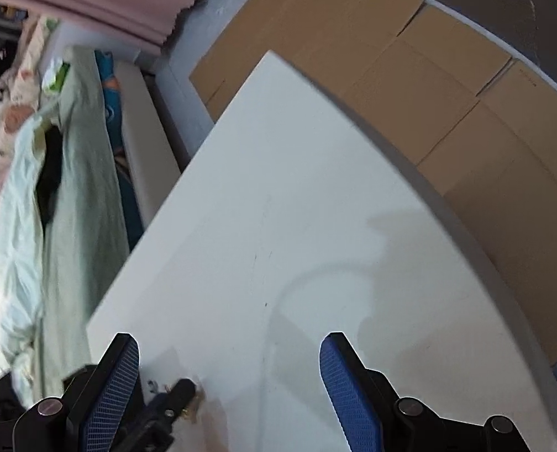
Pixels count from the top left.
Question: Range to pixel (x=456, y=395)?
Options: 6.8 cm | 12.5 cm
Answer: 12.5 cm

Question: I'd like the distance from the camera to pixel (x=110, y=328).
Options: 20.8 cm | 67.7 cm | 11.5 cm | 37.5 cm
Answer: 37.5 cm

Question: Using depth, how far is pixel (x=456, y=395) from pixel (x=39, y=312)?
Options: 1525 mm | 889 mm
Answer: 889 mm

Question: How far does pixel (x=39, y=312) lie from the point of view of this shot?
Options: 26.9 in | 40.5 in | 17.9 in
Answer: 26.9 in

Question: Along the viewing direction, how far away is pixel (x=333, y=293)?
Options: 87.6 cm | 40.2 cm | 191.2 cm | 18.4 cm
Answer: 18.4 cm

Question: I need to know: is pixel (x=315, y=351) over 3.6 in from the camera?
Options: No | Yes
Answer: Yes

